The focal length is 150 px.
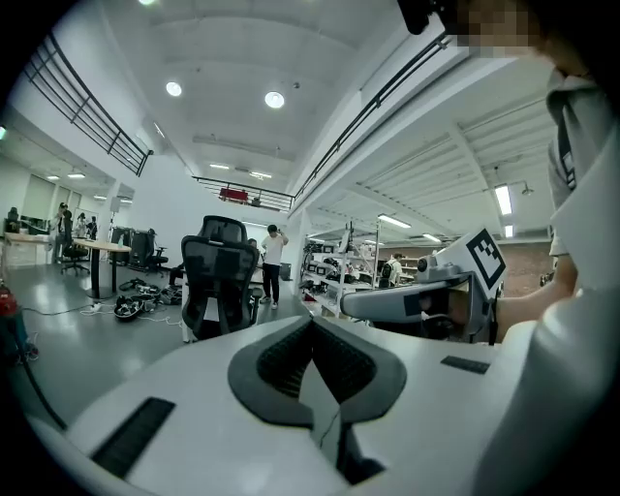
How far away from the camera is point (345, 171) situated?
2.149 meters

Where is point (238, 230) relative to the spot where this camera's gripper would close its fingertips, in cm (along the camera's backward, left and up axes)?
(-80.4, 47.8, 15.5)

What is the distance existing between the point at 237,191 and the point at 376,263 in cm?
620.8

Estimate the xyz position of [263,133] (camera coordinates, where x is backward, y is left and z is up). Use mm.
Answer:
(-5130, 1961, 4728)

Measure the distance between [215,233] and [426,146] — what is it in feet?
8.437

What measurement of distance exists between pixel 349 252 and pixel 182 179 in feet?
17.617

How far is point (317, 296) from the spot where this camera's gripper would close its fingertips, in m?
2.749

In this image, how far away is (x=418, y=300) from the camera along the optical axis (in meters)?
0.107

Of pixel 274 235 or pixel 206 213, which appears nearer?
pixel 274 235

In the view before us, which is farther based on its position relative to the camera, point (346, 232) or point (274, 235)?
point (274, 235)

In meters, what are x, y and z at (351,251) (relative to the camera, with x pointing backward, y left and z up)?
(-1.965, -0.570, -0.084)

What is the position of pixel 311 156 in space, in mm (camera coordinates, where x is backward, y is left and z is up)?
(-5540, -75, 3698)

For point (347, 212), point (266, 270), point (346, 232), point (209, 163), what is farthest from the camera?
point (209, 163)

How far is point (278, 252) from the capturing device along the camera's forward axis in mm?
3038

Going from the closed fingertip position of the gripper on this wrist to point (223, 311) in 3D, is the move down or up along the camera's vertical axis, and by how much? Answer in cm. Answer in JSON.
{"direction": "down", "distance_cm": 39.3}

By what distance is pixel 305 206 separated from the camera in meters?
4.006

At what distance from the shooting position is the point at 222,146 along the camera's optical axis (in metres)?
5.827

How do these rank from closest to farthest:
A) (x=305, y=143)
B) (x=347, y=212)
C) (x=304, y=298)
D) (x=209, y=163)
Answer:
(x=304, y=298) < (x=347, y=212) < (x=305, y=143) < (x=209, y=163)

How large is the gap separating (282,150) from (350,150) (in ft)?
18.409

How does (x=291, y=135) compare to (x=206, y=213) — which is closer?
(x=206, y=213)

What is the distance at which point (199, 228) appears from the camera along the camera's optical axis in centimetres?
381.3

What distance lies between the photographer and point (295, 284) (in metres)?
3.875

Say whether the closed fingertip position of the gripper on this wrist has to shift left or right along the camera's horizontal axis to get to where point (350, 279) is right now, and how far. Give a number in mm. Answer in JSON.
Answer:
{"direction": "right", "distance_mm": 627}

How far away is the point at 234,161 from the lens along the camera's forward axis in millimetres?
7099

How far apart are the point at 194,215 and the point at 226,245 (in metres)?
4.274

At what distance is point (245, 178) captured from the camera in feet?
27.890

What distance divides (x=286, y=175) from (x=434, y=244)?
28.081ft
